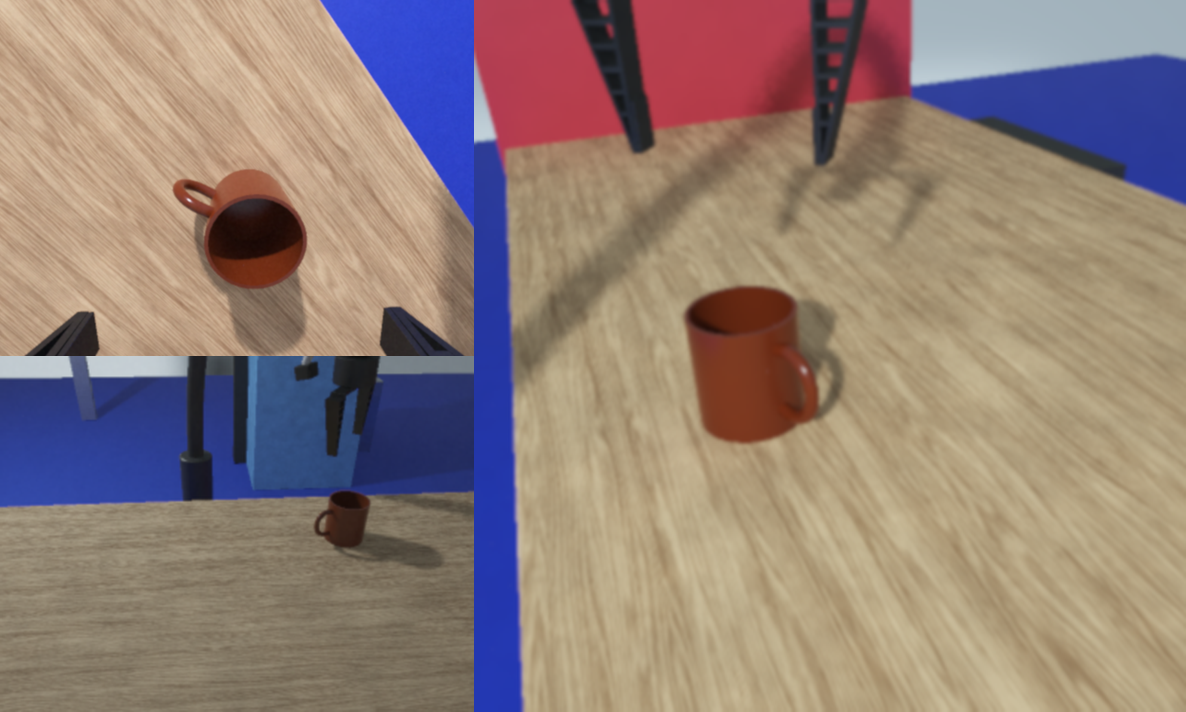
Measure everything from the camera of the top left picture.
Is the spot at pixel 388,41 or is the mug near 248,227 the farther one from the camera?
The spot at pixel 388,41, by depth.

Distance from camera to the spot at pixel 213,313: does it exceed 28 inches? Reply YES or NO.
NO

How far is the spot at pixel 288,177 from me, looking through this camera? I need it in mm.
Estimated at 304 millimeters.

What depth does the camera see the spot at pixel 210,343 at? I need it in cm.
Close to 35.0 centimeters.

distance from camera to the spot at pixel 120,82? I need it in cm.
Around 27.8 centimeters.

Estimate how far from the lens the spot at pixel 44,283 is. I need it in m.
Estimated at 0.326 meters.

